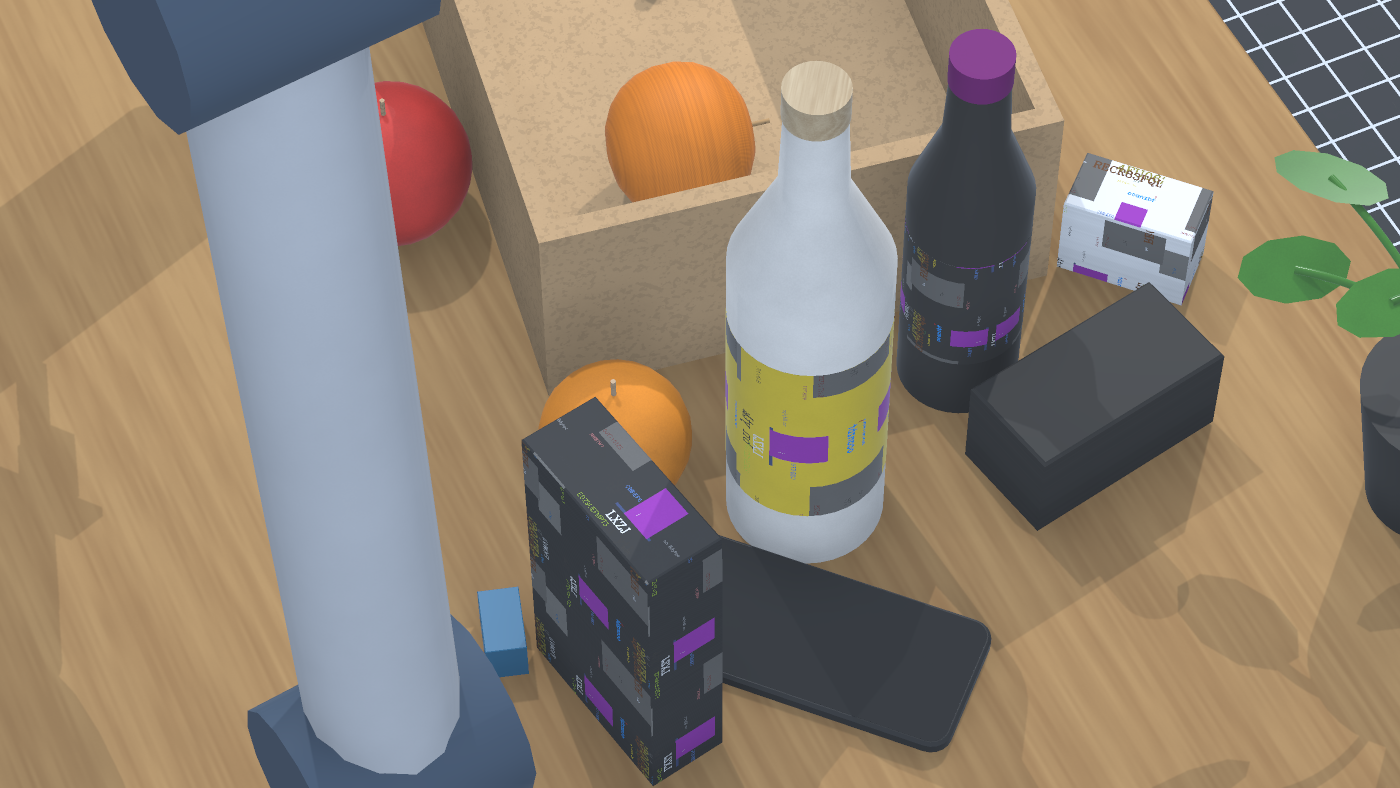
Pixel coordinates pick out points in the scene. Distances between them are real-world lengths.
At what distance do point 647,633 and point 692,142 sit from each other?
328 millimetres

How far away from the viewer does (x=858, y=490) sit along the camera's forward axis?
5.774ft

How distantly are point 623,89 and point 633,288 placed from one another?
127 mm

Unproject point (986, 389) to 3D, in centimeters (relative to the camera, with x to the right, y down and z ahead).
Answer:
(13.6, -0.2, 178.6)

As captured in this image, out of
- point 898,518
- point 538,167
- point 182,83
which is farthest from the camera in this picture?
point 538,167

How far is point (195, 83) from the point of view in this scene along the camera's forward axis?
3.983 feet

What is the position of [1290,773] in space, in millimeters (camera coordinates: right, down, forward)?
(270, 174, 1725)

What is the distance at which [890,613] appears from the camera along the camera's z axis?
1768 mm

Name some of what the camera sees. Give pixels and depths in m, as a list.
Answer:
- box [625, 589]: 1.614 m
- phone [846, 648]: 1.756 m

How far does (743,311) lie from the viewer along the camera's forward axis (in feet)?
5.45

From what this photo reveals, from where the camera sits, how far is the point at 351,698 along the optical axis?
1539mm

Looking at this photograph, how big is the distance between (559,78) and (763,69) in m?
0.11

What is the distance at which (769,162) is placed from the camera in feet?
6.36

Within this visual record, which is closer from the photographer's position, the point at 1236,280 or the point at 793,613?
the point at 793,613

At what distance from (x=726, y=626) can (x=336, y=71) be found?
56.1cm

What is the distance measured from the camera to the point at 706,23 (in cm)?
199.4

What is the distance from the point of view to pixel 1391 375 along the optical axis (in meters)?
1.76

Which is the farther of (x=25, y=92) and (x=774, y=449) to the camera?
(x=25, y=92)
